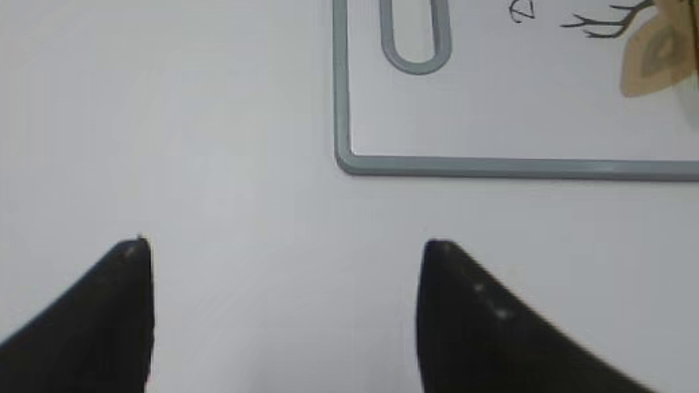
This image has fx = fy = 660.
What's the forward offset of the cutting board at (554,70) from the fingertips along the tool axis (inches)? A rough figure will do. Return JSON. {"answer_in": 10}
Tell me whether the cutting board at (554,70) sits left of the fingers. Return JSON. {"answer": false}
